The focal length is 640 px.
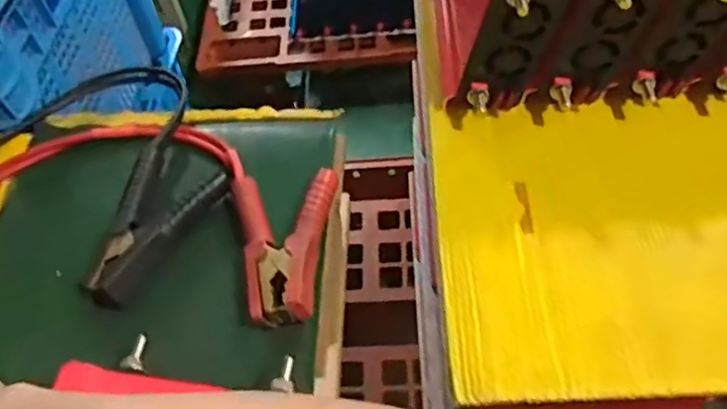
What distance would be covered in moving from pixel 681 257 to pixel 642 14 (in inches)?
7.31

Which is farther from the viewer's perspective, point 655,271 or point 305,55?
point 305,55

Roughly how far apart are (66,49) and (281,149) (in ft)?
1.05

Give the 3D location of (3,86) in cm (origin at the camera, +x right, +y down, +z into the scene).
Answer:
(-33.3, -10.9, 59.6)

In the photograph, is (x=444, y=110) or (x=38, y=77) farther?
(x=38, y=77)

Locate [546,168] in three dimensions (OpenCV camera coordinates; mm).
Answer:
(151, -30, 529)

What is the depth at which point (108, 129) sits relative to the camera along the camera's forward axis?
0.61m

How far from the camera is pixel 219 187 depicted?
0.54 meters

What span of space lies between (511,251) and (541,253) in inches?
0.88

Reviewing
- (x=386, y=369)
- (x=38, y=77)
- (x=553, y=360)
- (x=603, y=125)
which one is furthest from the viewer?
(x=386, y=369)

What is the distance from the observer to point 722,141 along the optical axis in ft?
1.74

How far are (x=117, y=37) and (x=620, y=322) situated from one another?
717 millimetres

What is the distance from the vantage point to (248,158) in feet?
1.95

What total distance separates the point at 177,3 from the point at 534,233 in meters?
1.49

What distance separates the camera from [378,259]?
4.195ft

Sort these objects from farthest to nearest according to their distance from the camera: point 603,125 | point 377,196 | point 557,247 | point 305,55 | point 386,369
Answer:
point 305,55 > point 377,196 > point 386,369 > point 603,125 > point 557,247

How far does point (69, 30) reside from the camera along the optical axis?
73.3cm

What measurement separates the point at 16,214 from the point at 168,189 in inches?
5.48

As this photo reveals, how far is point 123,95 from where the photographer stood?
878 millimetres

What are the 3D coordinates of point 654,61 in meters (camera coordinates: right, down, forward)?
(0.238, -0.118, 0.528)

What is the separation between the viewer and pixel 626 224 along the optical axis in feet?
1.63

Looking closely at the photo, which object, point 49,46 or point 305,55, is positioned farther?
point 305,55

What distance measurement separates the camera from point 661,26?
497 millimetres
